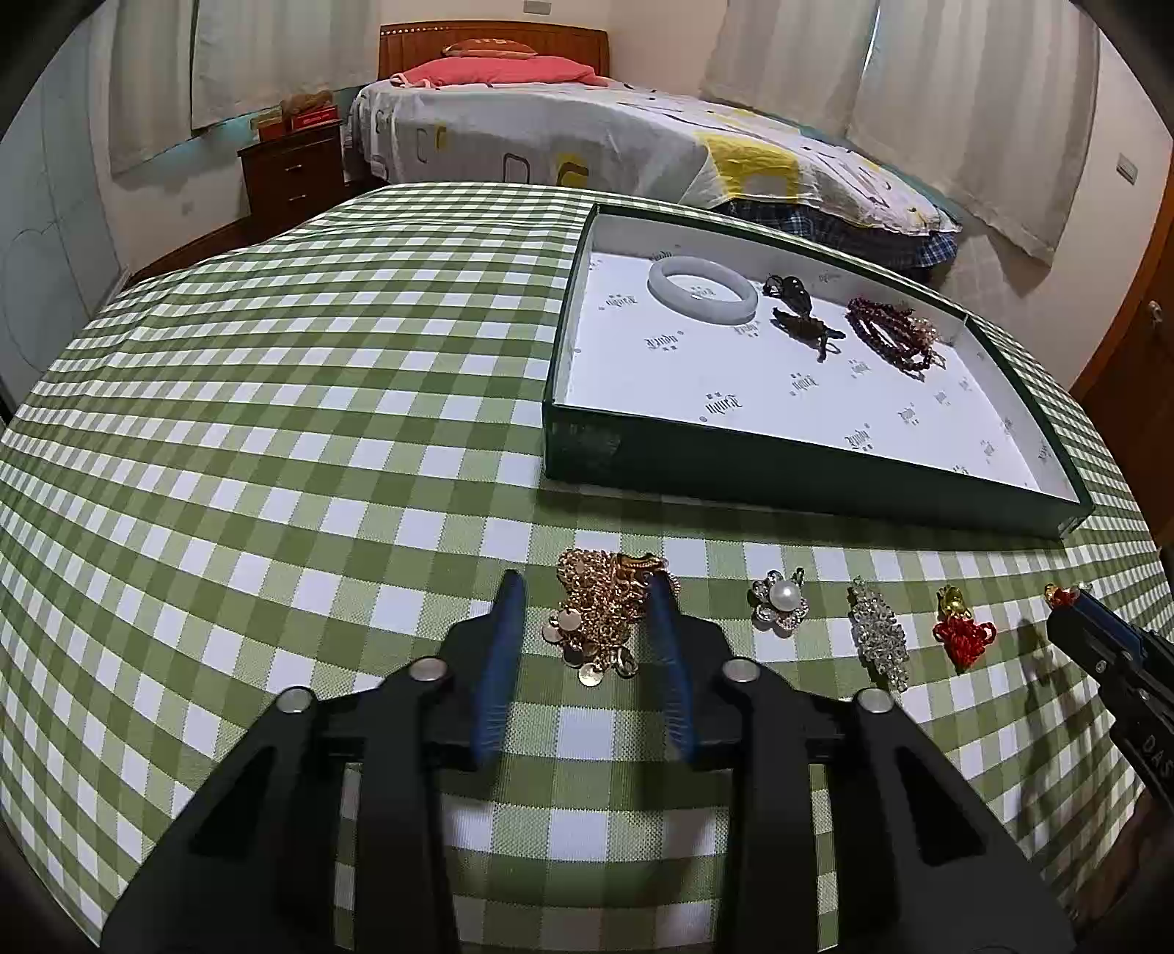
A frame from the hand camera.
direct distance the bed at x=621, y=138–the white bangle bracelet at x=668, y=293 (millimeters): 438
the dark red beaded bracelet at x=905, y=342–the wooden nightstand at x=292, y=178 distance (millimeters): 2135
